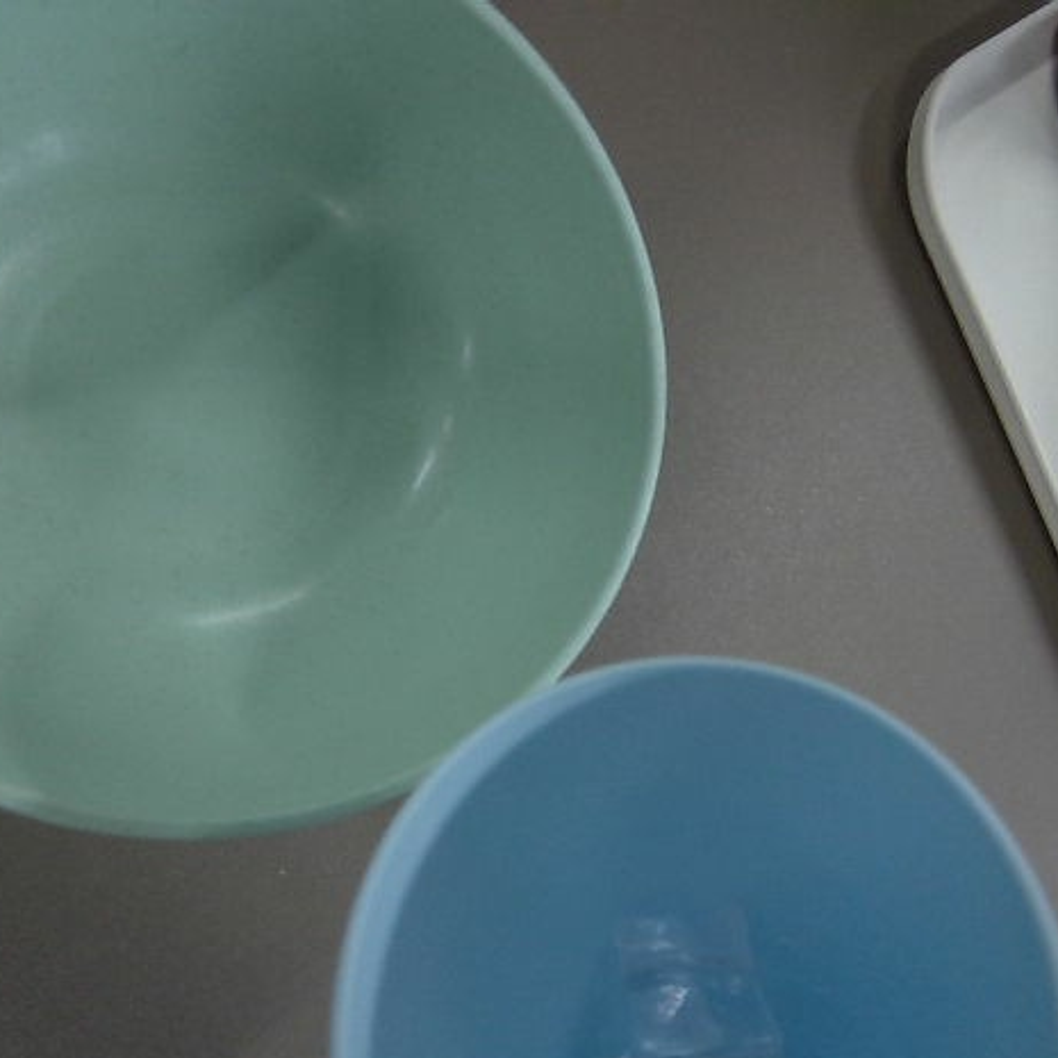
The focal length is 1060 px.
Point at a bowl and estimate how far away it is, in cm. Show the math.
Pixel: (658, 786)
Edge pixels: (369, 875), (1031, 875)
Span in the image = 1031 - 369 = 662 px
True span ≈ 9.1 cm
Depth = focal length · true span / span in the image = 1060 · 9.1 / 662 = 14.6 cm
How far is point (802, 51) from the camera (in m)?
0.268
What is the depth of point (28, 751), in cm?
14.6
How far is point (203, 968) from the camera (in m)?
0.196
